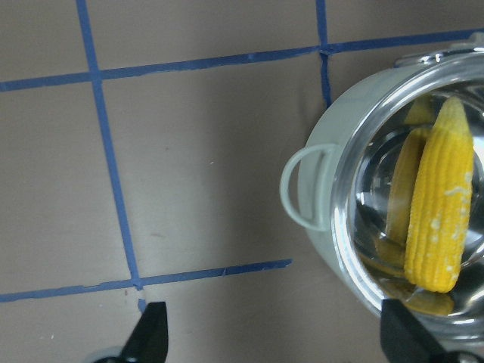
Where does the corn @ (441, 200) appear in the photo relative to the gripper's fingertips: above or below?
In the photo, the corn @ (441, 200) is above the gripper's fingertips.
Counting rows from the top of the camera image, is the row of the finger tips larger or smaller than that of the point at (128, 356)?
The row number is smaller for the finger tips.
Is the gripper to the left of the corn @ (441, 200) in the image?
Yes
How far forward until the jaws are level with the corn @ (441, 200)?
That'd be 16.8cm.
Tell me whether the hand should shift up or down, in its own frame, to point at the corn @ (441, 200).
Go up.
